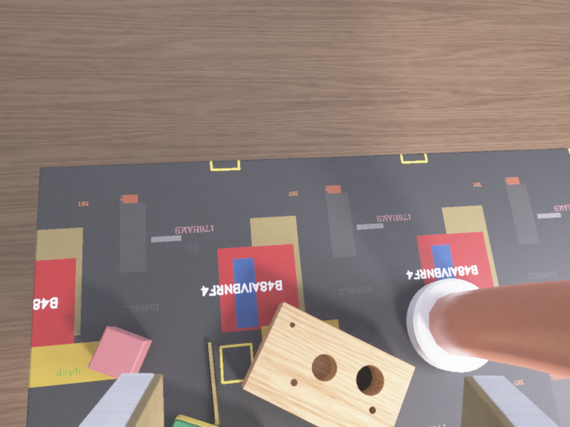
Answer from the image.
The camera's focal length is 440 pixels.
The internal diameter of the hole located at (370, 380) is 3 cm.
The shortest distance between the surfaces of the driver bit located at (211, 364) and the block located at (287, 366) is 2 cm.
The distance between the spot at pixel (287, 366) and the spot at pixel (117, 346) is 15 cm.
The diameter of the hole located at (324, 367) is 2 cm.
